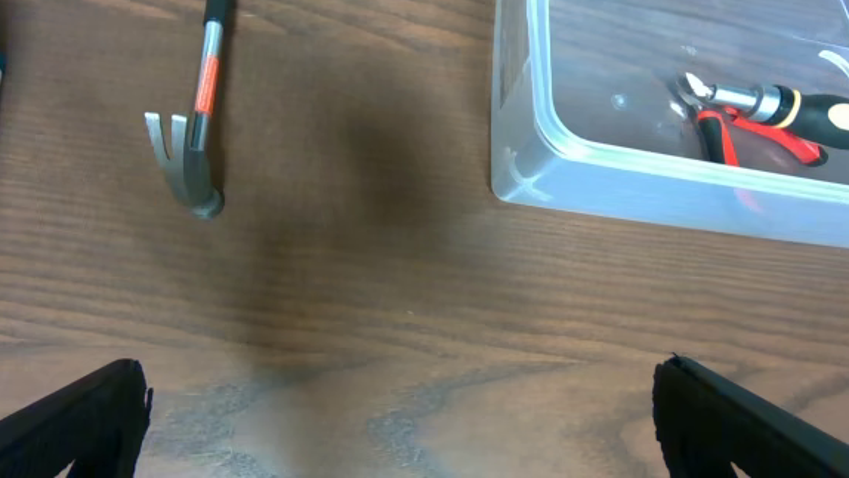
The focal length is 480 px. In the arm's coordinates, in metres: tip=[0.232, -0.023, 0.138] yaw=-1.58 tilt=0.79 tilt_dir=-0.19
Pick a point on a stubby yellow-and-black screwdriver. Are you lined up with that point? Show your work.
Stubby yellow-and-black screwdriver: pixel (830, 120)
Where the gripper would land if lowered vertically: (359, 375)
Gap right in the picture ≈ 0.274 m
Gap up in the picture ≈ 0.148 m
Picture right, in the arm's axes = (cos(yaw), sin(yaw)) = (cos(-1.58), sin(-1.58)) = (-0.009, -1.000)
Picture up, in the arm's axes = (-sin(yaw), cos(yaw)) = (1.000, -0.009)
Move = gap right * picture right + gap up * picture up = 0.274 * (-0.009, -1.000) + 0.148 * (1.000, -0.009) = (0.146, -0.275) m
Target = tip + move = (0.232, -0.023) + (0.146, -0.275) = (0.378, -0.298) m
Distance to move = sqrt(0.146^2 + (-0.275)^2) = 0.311 m
Lined up (within 0.02 m)? 0.311 >= 0.02, so no
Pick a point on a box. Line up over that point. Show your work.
Box: pixel (623, 17)
Where the gripper would land if lowered vertically: (359, 375)
Gap right in the picture ≈ 0.173 m
Gap up in the picture ≈ 0.239 m
Picture right, in the arm's axes = (cos(yaw), sin(yaw)) = (cos(-1.58), sin(-1.58)) = (-0.009, -1.000)
Picture up, in the arm's axes = (-sin(yaw), cos(yaw)) = (1.000, -0.009)
Move = gap right * picture right + gap up * picture up = 0.173 * (-0.009, -1.000) + 0.239 * (1.000, -0.009) = (0.237, -0.175) m
Target = tip + move = (0.232, -0.023) + (0.237, -0.175) = (0.469, -0.198) m
Distance to move = sqrt(0.237^2 + (-0.175)^2) = 0.295 m
Already lined up (within 0.02 m)? 0.295 >= 0.02, so no
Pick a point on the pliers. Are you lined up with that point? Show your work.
Pliers: pixel (715, 116)
Where the gripper would land if lowered vertically: (359, 375)
Gap right in the picture ≈ 0.210 m
Gap up in the picture ≈ 0.153 m
Picture right, in the arm's axes = (cos(yaw), sin(yaw)) = (cos(-1.58), sin(-1.58)) = (-0.009, -1.000)
Picture up, in the arm's axes = (-sin(yaw), cos(yaw)) = (1.000, -0.009)
Move = gap right * picture right + gap up * picture up = 0.210 * (-0.009, -1.000) + 0.153 * (1.000, -0.009) = (0.151, -0.211) m
Target = tip + move = (0.232, -0.023) + (0.151, -0.211) = (0.383, -0.234) m
Distance to move = sqrt(0.151^2 + (-0.211)^2) = 0.259 m
Lined up (within 0.02 m)? 0.259 >= 0.02, so no
